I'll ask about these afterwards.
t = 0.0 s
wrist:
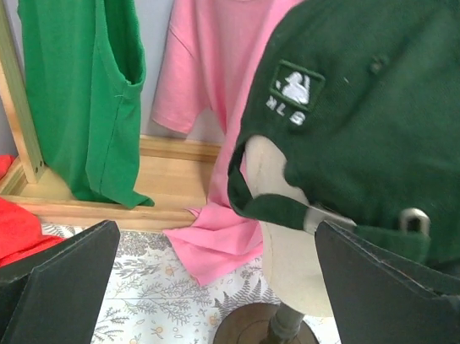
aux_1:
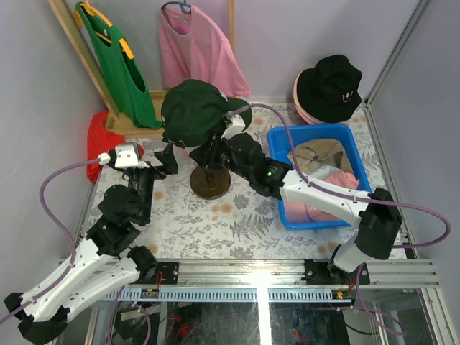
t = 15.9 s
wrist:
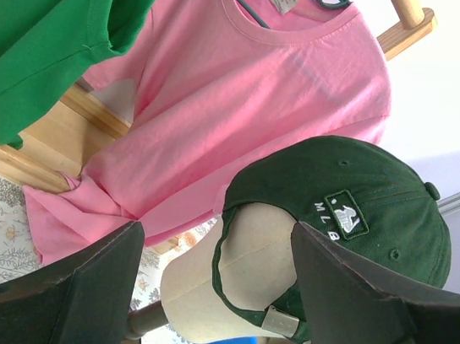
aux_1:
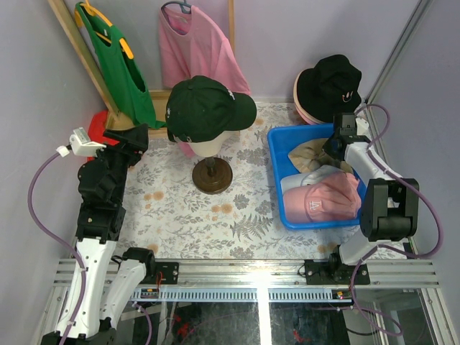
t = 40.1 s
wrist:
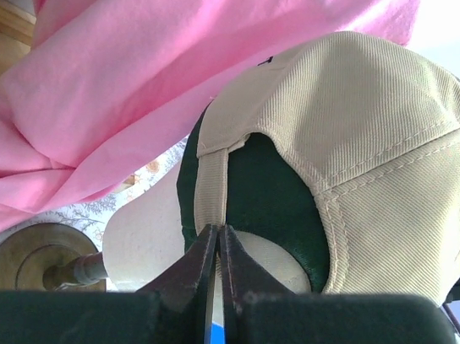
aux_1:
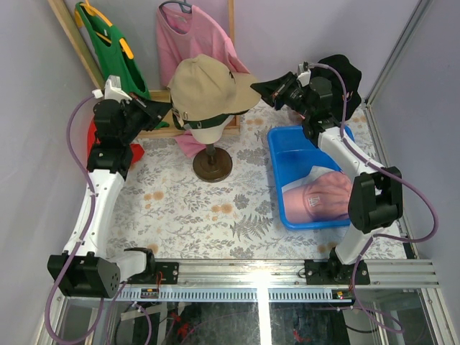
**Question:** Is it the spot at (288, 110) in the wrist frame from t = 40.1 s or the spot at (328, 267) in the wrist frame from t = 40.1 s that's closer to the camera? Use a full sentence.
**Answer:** Of the spot at (288, 110) in the wrist frame from t = 40.1 s and the spot at (328, 267) in the wrist frame from t = 40.1 s, the camera is closer to the spot at (328, 267) in the wrist frame from t = 40.1 s.

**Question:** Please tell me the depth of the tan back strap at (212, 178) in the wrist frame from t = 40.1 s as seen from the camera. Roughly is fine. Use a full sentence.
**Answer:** Measured from the camera, the tan back strap at (212, 178) in the wrist frame from t = 40.1 s is 15 cm away.

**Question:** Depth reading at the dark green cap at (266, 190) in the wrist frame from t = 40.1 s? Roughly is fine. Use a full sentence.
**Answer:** The estimated depth of the dark green cap at (266, 190) in the wrist frame from t = 40.1 s from the camera is 15 cm.

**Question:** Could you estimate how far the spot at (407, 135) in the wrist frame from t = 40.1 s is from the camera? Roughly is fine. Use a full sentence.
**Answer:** Seen from the camera, the spot at (407, 135) in the wrist frame from t = 40.1 s lies at a depth of 14 cm.

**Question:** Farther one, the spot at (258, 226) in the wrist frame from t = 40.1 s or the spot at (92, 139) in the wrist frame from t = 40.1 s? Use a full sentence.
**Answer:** Between the spot at (258, 226) in the wrist frame from t = 40.1 s and the spot at (92, 139) in the wrist frame from t = 40.1 s, the greater distance from the camera belongs to the spot at (92, 139) in the wrist frame from t = 40.1 s.

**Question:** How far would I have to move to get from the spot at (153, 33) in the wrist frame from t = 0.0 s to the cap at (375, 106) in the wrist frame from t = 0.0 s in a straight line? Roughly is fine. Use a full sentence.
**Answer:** Going straight from the spot at (153, 33) in the wrist frame from t = 0.0 s to the cap at (375, 106) in the wrist frame from t = 0.0 s covers 55 cm.

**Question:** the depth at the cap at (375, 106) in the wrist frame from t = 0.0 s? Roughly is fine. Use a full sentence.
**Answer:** The distance between the camera and the cap at (375, 106) in the wrist frame from t = 0.0 s comes out to 13 cm.

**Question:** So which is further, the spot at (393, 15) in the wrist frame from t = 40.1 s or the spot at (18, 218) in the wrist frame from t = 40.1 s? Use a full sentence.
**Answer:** Between the spot at (393, 15) in the wrist frame from t = 40.1 s and the spot at (18, 218) in the wrist frame from t = 40.1 s, the more distant from the lens is the spot at (18, 218) in the wrist frame from t = 40.1 s.

